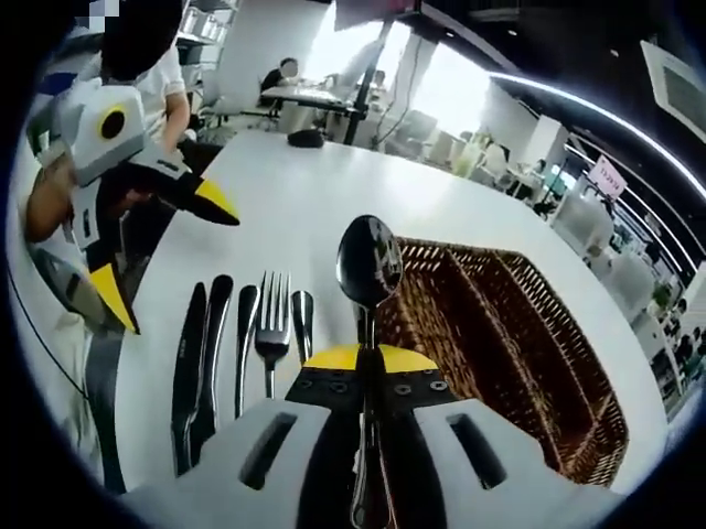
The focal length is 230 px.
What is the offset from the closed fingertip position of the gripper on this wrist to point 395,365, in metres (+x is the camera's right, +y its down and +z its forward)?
(0.002, -0.006, -0.039)

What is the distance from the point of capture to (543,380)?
16.9 centimetres

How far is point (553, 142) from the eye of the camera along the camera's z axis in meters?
2.896

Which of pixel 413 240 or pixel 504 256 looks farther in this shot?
pixel 504 256

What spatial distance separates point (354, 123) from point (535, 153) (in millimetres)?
4363

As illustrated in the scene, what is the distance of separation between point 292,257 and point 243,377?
128 millimetres

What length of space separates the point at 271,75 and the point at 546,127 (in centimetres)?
477.9

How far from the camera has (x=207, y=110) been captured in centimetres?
199.3

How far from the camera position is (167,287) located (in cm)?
14.2

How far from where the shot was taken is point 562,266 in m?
0.521

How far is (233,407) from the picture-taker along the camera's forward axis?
0.335ft

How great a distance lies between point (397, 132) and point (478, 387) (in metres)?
2.711

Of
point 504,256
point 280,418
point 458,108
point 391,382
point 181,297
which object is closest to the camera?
point 280,418

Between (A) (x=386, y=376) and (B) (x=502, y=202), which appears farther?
(B) (x=502, y=202)

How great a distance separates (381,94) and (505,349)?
271.0cm

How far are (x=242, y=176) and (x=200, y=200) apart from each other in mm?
175

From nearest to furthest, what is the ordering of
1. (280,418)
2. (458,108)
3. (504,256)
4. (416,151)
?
(280,418), (504,256), (416,151), (458,108)

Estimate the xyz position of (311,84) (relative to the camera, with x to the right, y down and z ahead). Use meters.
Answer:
(-0.721, -2.248, 2.610)

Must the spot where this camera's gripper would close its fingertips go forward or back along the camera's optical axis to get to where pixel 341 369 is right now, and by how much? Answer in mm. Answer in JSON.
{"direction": "back", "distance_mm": 42}

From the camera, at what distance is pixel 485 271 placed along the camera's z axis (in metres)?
0.273

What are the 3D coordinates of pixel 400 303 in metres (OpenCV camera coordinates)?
(0.028, 0.043, 0.172)

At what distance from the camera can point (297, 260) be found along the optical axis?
0.222m

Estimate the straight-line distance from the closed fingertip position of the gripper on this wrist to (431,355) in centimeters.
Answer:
7.9

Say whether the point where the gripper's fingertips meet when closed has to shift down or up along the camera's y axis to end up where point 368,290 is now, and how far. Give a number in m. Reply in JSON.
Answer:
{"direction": "up", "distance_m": 0.034}

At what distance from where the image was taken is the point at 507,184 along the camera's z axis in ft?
9.007

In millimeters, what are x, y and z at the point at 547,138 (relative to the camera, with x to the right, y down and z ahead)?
(3423, -2030, 3004)

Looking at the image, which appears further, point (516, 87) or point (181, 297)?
point (516, 87)
